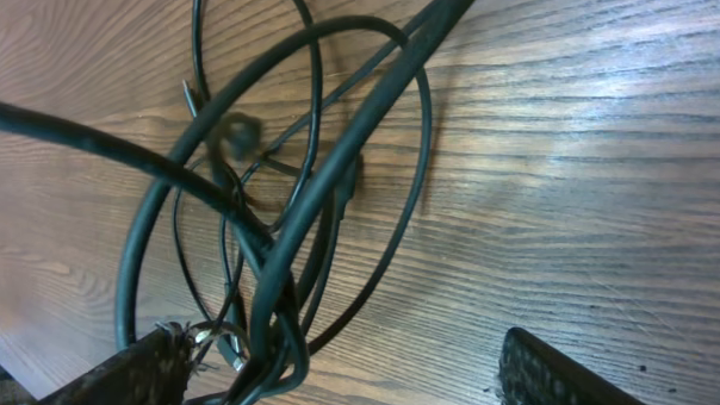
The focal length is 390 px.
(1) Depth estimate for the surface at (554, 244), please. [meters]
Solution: about 0.154 m
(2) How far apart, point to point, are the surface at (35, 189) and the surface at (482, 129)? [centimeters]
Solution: about 56.4 cm
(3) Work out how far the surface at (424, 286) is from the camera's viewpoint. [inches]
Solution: about 7.4 in
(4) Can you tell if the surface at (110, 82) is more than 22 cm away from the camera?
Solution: yes
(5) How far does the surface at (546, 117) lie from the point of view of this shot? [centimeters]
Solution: about 14.9 cm
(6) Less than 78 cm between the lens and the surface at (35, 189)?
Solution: yes
